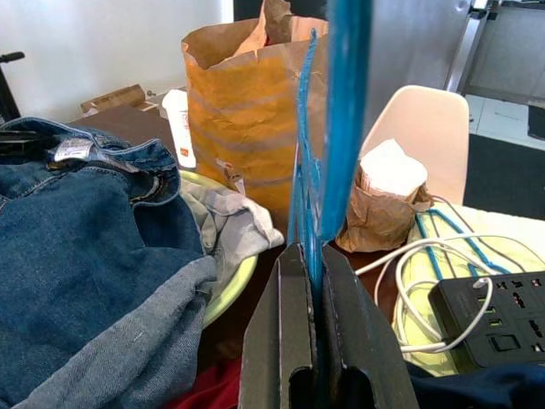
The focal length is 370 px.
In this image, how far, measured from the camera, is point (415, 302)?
1.370 ft

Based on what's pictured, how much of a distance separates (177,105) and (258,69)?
0.998 ft

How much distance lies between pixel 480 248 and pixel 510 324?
16.2 cm

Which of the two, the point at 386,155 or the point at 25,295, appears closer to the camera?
the point at 25,295

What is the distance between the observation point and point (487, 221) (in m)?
0.532

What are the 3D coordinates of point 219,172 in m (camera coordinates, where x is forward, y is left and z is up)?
(0.473, 0.069, 0.042)

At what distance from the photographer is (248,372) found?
0.064 m

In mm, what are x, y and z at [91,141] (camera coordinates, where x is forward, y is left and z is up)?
(387, 193, 67)

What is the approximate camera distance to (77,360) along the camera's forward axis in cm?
23.1

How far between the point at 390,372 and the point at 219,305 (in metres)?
0.256

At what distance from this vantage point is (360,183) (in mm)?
503

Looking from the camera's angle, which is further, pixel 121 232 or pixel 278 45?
pixel 278 45

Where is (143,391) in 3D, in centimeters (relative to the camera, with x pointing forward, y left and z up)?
(23.9, 8.5, -12.3)

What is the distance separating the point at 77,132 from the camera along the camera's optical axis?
0.392 meters

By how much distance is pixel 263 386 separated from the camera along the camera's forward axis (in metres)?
0.062

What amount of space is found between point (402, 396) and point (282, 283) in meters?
0.032

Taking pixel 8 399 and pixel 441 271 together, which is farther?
pixel 441 271

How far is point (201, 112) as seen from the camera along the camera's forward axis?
1.369 feet

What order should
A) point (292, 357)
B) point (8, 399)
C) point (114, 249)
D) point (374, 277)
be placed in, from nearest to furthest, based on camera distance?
1. point (292, 357)
2. point (8, 399)
3. point (114, 249)
4. point (374, 277)

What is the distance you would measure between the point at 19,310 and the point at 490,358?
38.2 cm

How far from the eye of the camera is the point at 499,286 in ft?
1.220

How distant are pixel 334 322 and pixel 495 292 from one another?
0.369 m

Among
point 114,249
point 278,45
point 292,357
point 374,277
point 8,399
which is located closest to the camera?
point 292,357
